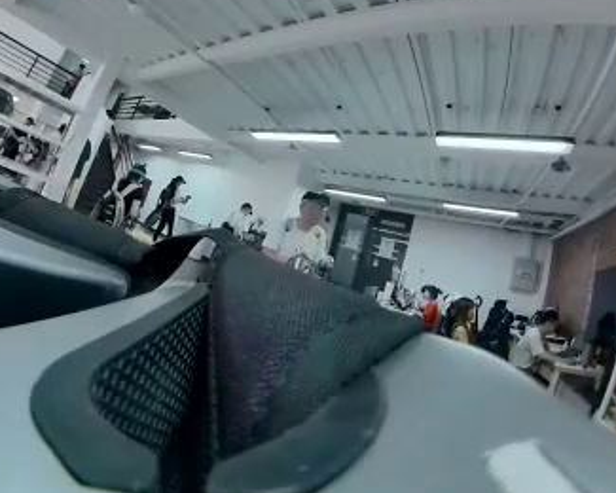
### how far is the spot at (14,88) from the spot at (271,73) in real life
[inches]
Somewhere around 119.2 in.

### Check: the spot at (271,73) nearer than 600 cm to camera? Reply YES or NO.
YES

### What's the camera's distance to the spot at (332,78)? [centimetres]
261.3 cm, roughly.

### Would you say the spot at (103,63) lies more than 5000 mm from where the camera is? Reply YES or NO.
NO

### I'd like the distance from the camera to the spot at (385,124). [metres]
It's about 3.410 m away.

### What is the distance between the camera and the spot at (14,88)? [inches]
I'd say 66.5 in.

